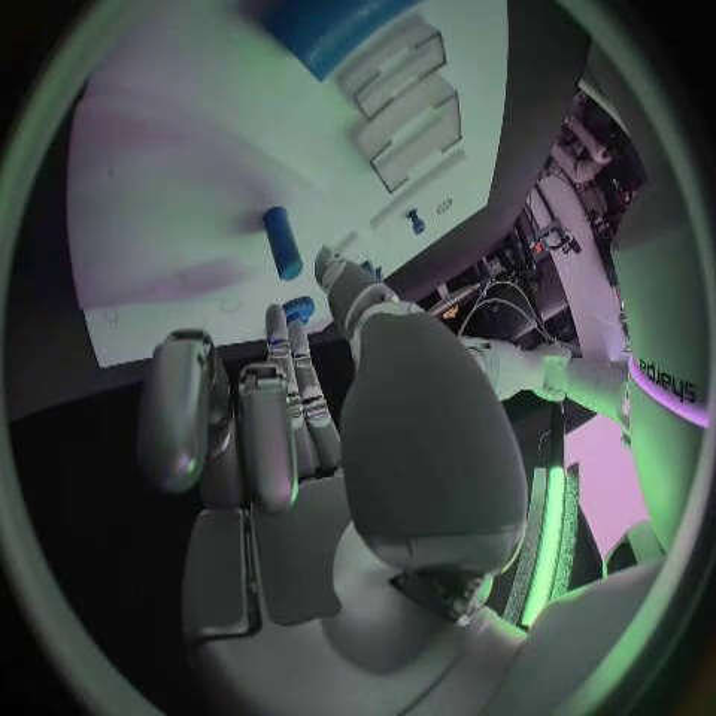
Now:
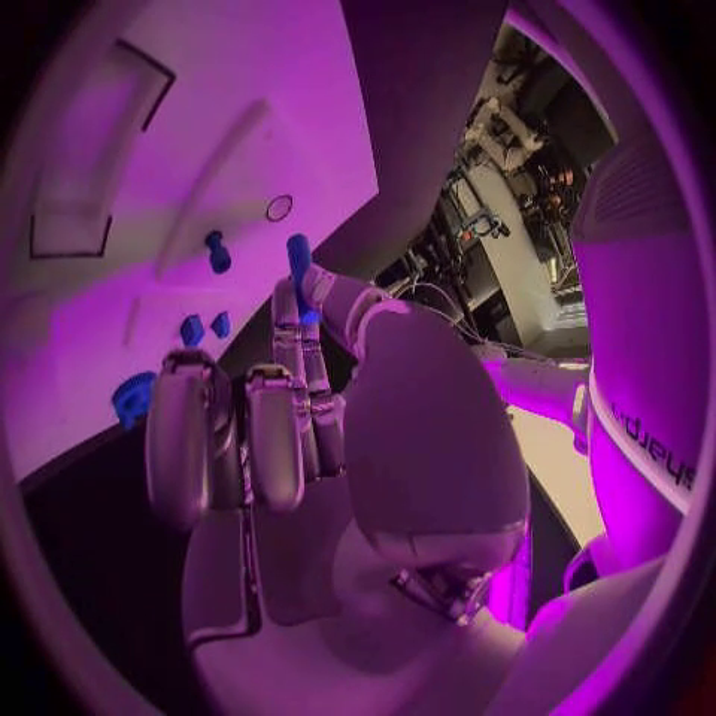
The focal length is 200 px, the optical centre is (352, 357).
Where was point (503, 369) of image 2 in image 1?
[567, 367]
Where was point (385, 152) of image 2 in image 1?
[496, 181]
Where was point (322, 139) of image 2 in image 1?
[472, 173]
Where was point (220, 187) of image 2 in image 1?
[428, 186]
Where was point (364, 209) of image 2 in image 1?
[474, 216]
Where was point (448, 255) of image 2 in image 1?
[524, 261]
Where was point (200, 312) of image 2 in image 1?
[370, 261]
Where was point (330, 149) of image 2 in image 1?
[473, 178]
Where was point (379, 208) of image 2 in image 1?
[482, 216]
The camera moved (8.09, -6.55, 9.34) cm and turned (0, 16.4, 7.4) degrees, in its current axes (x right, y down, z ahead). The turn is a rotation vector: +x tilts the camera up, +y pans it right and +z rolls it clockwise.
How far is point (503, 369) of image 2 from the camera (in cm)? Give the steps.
In image 1: (567, 367)
Lens distortion: too large to triangulate
Depth ≈ 35.6 cm
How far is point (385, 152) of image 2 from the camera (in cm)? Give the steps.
In image 1: (496, 181)
Lens distortion: too large to triangulate
Depth ≈ 14.7 cm
